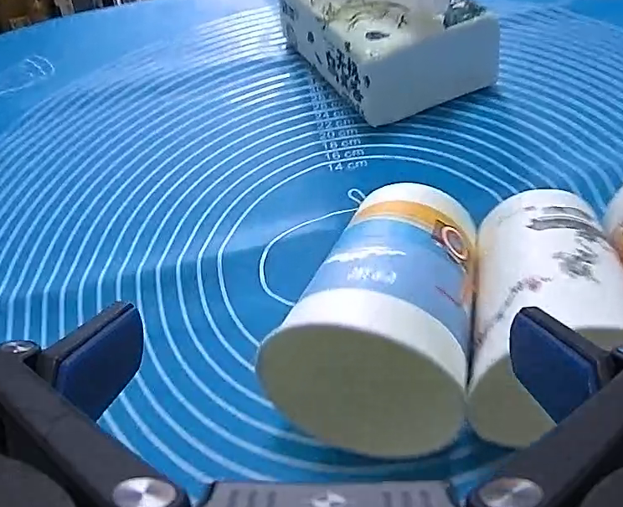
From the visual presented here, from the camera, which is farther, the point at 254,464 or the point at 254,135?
the point at 254,135

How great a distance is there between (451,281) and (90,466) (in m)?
0.151

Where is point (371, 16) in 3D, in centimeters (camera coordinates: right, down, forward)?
(3.3, -13.0, 32.6)

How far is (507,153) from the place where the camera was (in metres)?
0.318

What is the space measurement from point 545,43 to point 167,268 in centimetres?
28.8

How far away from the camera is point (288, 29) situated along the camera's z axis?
0.401 meters

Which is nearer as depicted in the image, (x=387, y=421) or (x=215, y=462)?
(x=387, y=421)

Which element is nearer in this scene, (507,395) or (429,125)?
(507,395)

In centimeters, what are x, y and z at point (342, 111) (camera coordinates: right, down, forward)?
(1.8, -8.3, 36.1)

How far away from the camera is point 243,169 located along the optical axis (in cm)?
33.4

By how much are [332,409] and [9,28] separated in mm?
782

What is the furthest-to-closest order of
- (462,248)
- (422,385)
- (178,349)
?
(178,349) > (462,248) > (422,385)

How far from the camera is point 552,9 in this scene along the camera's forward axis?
419 millimetres

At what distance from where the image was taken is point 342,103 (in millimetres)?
364

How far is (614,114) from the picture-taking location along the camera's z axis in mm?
330

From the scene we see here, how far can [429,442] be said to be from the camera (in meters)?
0.200

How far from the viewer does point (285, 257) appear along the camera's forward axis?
0.286 m

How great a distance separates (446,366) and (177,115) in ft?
0.861

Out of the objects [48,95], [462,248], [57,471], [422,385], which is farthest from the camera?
[48,95]

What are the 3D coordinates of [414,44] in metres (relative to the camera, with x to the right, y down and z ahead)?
(0.055, -0.110, 0.315)

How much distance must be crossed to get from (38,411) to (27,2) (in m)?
0.818

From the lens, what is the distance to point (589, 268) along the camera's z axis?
188mm

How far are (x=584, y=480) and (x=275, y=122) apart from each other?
1.035 ft
